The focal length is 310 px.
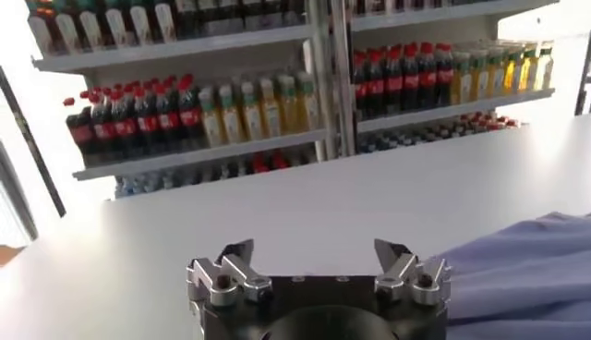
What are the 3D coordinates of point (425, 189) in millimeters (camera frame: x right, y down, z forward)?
(193, 22, 453)

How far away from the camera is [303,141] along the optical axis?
1.12 metres

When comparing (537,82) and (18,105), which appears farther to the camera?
(537,82)

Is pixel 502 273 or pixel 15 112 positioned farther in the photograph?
pixel 15 112

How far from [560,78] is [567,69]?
39 millimetres

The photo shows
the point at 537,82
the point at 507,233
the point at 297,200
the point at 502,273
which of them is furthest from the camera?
the point at 537,82

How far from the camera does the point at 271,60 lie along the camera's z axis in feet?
4.53

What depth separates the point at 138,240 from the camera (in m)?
0.42

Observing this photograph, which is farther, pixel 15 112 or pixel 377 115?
pixel 377 115

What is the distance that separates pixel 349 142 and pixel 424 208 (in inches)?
26.26

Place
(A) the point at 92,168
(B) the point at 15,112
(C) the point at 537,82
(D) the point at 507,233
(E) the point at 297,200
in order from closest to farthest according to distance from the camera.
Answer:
(D) the point at 507,233
(E) the point at 297,200
(B) the point at 15,112
(A) the point at 92,168
(C) the point at 537,82

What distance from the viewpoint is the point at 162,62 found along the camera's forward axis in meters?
1.30

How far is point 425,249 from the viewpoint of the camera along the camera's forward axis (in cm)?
33.2

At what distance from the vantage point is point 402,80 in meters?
1.14

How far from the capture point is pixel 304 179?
541 millimetres

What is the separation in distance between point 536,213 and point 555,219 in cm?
3.6

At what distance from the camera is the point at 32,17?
89.9 centimetres

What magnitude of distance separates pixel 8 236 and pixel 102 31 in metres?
1.48

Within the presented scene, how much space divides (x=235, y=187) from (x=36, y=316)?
0.31 meters

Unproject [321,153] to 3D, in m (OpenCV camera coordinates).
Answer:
(0.117, -0.095, 1.372)

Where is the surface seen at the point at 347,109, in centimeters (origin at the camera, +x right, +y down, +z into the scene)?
(17.3, -21.8, 101.7)

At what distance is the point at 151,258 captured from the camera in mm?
379

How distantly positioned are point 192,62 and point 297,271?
4.067ft
